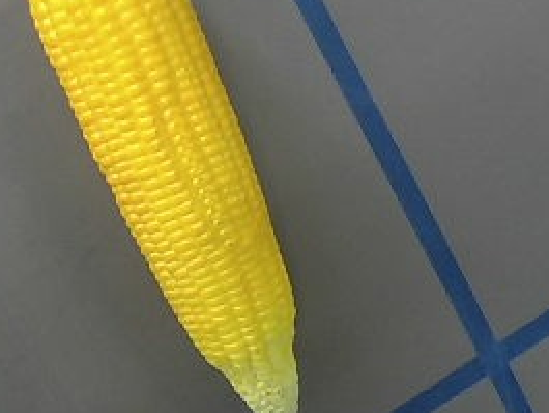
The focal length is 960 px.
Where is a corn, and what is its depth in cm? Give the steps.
Position in the image: (110, 9)
Edges: (118, 206), (244, 148)
Span in the image = √((244 − 118)² + (206 − 148)²) = 139 px
Real span ≈ 4.7 cm
Depth = focal length × real span / span in the image = 960 × 4.7 / 139 = 32.5 cm
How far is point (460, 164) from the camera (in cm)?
37.9
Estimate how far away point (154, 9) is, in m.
0.307
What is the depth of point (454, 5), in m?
0.371
